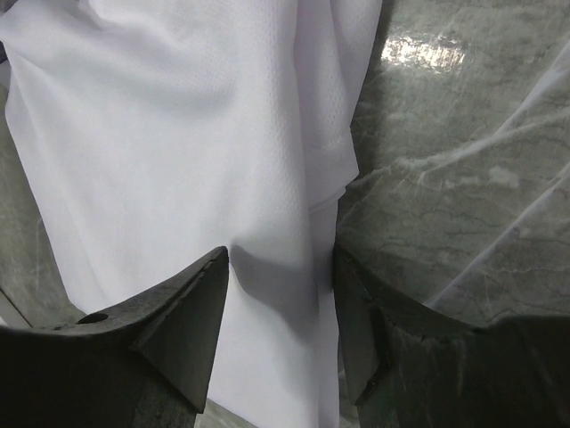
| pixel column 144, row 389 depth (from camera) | 7cm |
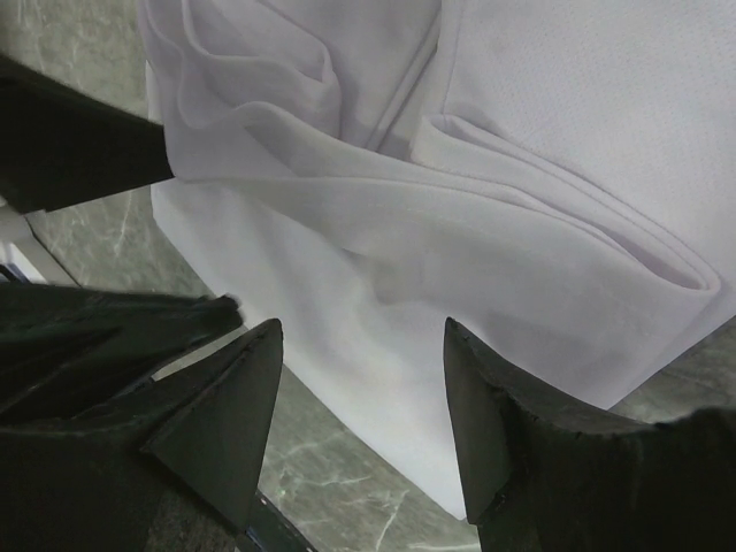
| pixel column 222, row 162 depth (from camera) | 17cm |
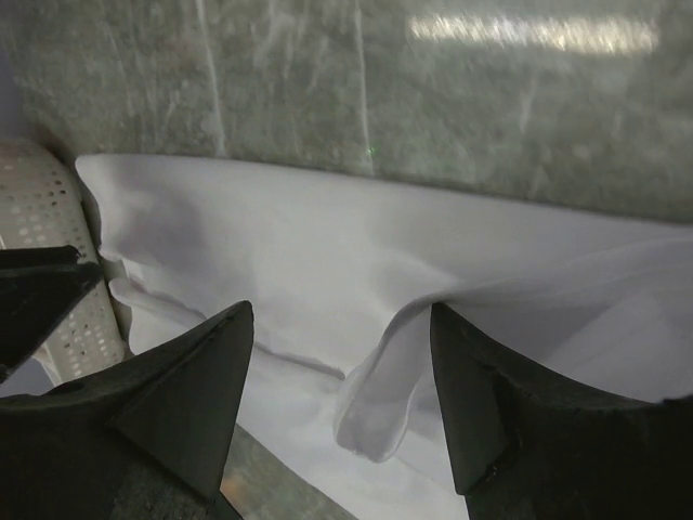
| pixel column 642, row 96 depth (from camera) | 11cm |
